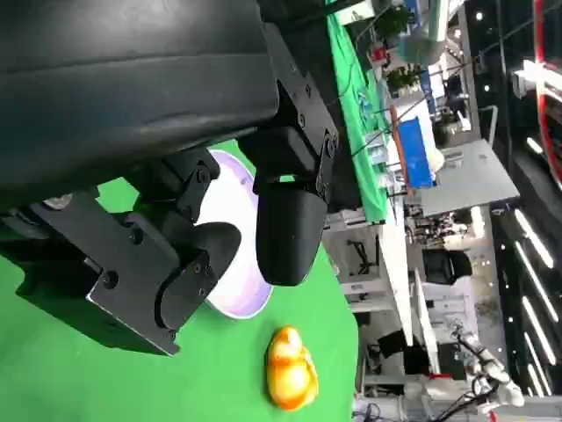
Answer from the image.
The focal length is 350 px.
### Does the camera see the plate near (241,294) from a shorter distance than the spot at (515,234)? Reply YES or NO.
YES

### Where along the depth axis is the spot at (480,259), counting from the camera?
About 442.3 cm.

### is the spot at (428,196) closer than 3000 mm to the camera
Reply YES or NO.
YES

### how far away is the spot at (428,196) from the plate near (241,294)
Close to 125.8 cm.

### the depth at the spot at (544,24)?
411.9 cm or so.

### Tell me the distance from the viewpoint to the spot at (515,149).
Maybe 493.9 cm.

